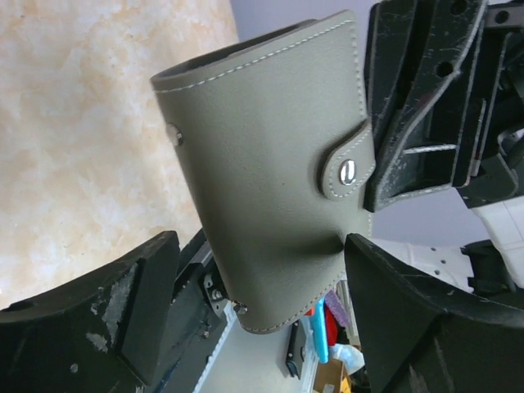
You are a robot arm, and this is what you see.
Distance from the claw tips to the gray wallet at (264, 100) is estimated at 7 centimeters.
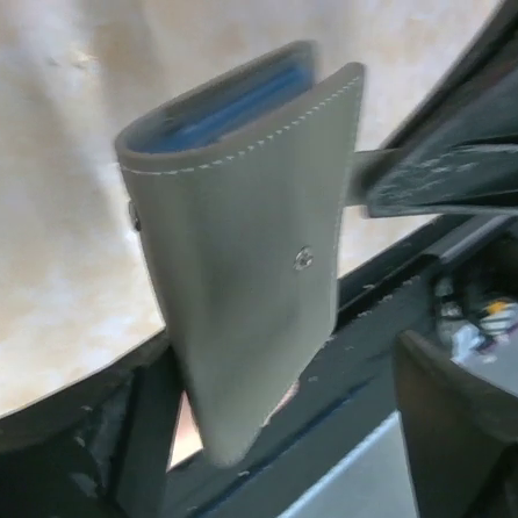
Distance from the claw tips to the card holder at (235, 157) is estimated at 7 centimeters.
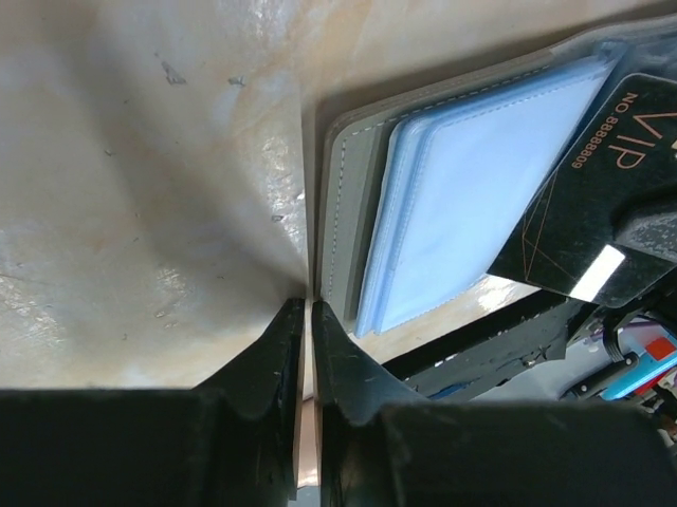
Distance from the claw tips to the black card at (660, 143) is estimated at 11 centimeters.
